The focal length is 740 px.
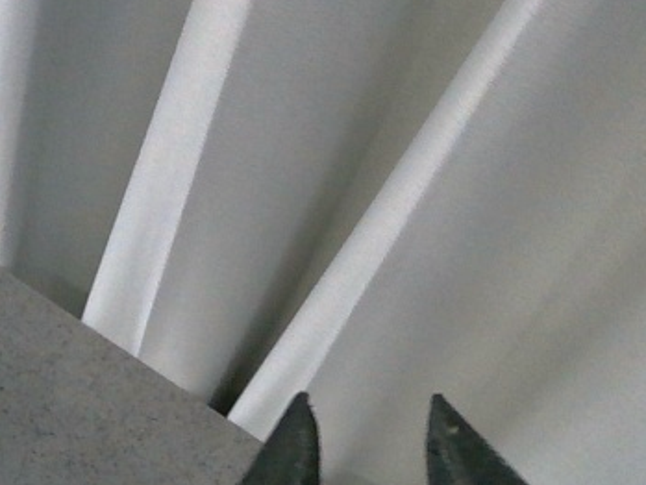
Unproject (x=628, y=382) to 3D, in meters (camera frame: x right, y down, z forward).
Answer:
(0.165, 0.076, 0.402)

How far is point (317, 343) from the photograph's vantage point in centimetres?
44.4

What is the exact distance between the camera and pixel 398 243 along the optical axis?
0.390 metres

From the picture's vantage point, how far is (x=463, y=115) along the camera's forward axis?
348mm

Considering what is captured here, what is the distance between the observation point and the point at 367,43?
388 mm

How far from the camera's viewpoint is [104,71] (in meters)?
0.465

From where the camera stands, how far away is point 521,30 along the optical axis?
32.1cm

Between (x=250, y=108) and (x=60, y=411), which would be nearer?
(x=250, y=108)

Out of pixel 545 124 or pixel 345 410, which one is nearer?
pixel 545 124

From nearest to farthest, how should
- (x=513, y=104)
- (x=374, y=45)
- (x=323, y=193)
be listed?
(x=513, y=104) < (x=374, y=45) < (x=323, y=193)

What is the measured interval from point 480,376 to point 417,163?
176 mm

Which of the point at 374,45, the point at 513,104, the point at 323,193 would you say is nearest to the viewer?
the point at 513,104

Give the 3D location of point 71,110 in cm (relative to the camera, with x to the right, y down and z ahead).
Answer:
(-16.5, -8.6, 47.9)

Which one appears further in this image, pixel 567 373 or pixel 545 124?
pixel 567 373

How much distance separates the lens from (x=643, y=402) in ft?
1.297

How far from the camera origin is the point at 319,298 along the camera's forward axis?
1.428 feet

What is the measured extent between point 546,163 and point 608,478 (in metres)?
0.182

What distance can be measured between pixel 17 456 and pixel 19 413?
0.032 m

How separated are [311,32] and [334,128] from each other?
0.060 metres

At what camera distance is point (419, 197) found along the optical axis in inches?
14.69

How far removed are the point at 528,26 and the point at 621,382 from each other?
20.2 centimetres

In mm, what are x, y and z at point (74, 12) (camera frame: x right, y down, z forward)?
(-149, -139, 441)

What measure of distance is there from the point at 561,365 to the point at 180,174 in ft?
0.831
